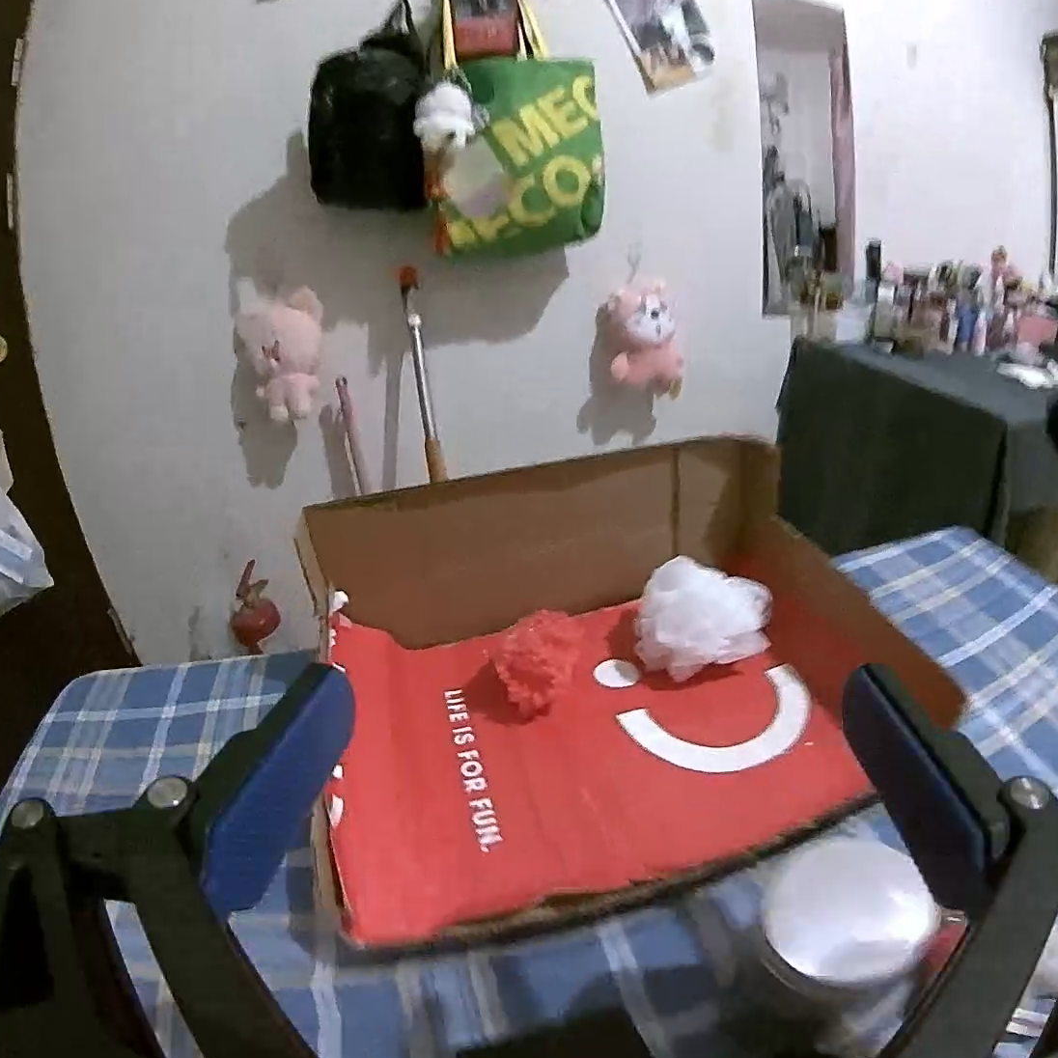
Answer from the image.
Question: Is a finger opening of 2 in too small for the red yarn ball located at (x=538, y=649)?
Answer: Yep

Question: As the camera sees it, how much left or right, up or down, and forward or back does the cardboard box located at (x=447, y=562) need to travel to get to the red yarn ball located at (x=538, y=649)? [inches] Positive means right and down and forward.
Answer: (+2.9, +2.0, -2.2)

